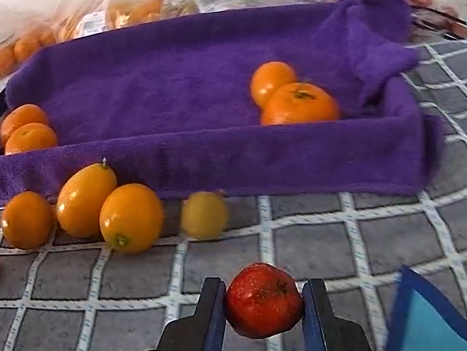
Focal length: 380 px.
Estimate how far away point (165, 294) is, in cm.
16.1
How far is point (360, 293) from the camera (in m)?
0.152
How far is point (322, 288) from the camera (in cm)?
10.8
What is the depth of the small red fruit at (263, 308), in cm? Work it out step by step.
Physical size ≈ 2.2 cm
Edges: (246, 267), (275, 334)
Size in the image = sqrt((275 - 246)^2 + (334 - 267)^2) = 73 px
Distance from the camera = focal length * physical size / size in the image = 380 * 2.2 / 73 = 11.5 cm
